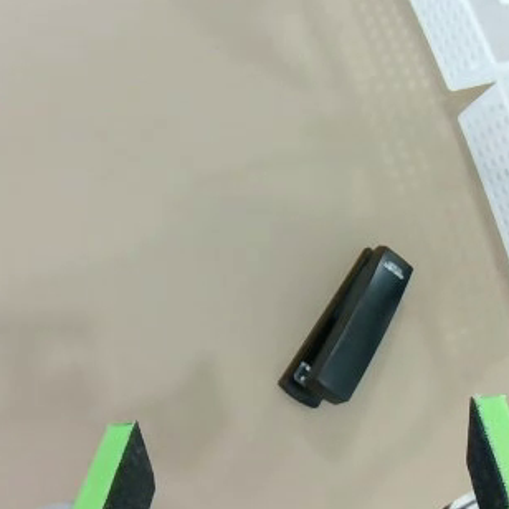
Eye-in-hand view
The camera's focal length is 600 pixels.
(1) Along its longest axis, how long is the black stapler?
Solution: ~120 millimeters
